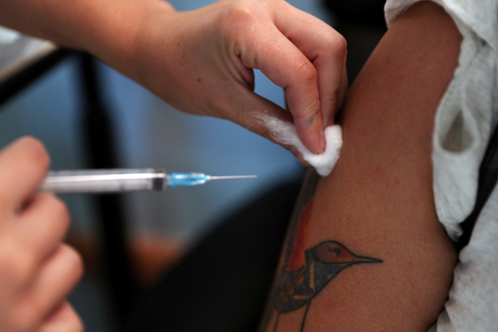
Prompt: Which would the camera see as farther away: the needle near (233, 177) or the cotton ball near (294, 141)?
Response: The needle

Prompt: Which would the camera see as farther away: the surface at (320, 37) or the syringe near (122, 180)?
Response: The syringe near (122, 180)

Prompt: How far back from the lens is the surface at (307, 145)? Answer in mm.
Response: 182 mm

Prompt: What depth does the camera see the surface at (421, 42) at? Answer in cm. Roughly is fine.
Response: 17 cm

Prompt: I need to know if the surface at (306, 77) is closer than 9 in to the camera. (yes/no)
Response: Yes

